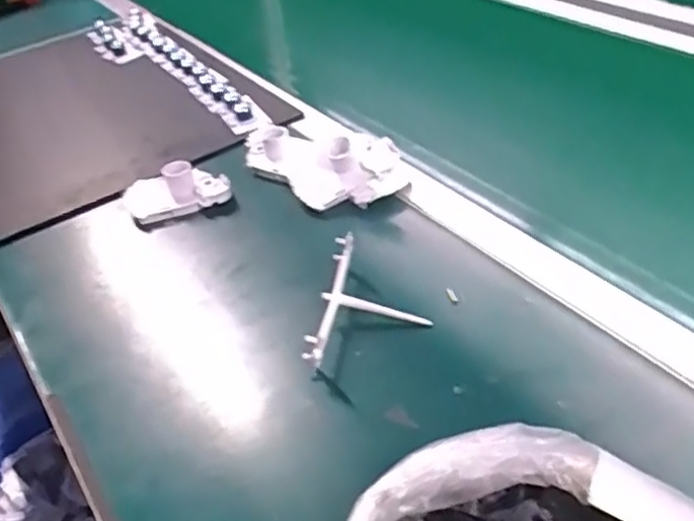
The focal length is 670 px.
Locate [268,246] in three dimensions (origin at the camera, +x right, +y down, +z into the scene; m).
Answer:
(-0.069, -0.012, 0.586)

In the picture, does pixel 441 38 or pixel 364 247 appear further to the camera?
pixel 441 38

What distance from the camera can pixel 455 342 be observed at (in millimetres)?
492

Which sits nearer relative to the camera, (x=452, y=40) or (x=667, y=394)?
(x=667, y=394)

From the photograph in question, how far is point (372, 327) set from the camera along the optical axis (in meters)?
0.508

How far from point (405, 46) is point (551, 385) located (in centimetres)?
106.4

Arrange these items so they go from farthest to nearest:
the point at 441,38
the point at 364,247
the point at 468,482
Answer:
the point at 441,38, the point at 364,247, the point at 468,482

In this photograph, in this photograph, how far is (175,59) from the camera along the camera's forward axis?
2.821 feet

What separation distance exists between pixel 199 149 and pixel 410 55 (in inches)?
30.76

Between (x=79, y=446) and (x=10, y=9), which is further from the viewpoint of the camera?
(x=10, y=9)

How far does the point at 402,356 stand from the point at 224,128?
377mm

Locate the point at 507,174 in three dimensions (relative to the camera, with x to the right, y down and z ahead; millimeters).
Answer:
(413, -221, 1716)

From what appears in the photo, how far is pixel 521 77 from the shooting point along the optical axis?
1539 mm

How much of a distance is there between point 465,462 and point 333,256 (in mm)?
229

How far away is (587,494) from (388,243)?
0.298 meters

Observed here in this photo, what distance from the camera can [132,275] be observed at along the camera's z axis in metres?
0.593

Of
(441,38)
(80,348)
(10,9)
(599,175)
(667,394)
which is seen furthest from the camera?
(599,175)

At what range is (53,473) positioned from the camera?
0.793 metres

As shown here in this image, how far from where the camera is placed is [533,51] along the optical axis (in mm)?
1514

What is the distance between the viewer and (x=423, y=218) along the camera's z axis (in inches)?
24.38

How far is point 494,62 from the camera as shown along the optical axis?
1.498m

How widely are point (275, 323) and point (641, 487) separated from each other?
28.1 cm

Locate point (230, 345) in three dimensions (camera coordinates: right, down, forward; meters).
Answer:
(-0.088, 0.064, 0.505)
